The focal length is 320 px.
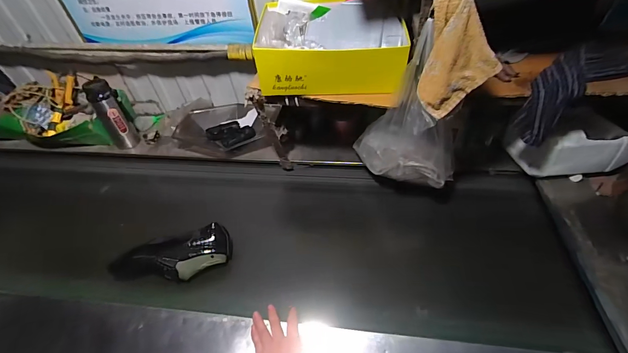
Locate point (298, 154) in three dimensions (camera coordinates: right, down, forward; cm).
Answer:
(-4.7, -7.0, 100.7)

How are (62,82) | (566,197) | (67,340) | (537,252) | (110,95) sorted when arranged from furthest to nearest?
1. (62,82)
2. (110,95)
3. (566,197)
4. (537,252)
5. (67,340)

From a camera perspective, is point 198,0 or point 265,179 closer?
point 198,0

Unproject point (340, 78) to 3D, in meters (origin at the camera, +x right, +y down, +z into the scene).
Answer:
(0.061, -0.226, 0.728)

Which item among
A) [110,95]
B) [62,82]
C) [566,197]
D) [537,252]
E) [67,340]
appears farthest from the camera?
[62,82]

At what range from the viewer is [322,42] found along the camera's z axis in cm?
75.5

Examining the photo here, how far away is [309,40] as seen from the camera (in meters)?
0.762

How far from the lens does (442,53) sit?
0.551m

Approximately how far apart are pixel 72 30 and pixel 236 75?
526 mm

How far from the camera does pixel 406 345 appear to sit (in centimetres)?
59.2

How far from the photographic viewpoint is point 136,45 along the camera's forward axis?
102.0 cm

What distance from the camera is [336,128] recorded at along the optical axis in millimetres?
1025

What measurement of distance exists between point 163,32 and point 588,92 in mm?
1121

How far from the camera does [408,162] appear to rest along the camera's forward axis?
0.752 meters

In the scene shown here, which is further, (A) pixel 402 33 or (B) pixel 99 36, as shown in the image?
(B) pixel 99 36

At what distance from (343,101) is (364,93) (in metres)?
0.054

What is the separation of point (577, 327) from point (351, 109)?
0.752 metres

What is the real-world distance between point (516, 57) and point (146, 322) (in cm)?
104.0

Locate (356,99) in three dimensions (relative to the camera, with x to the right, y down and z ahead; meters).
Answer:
(0.100, -0.180, 0.738)

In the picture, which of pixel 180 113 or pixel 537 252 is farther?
pixel 180 113

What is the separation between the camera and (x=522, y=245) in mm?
771

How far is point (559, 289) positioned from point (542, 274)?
4.1cm

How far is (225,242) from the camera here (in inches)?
30.68
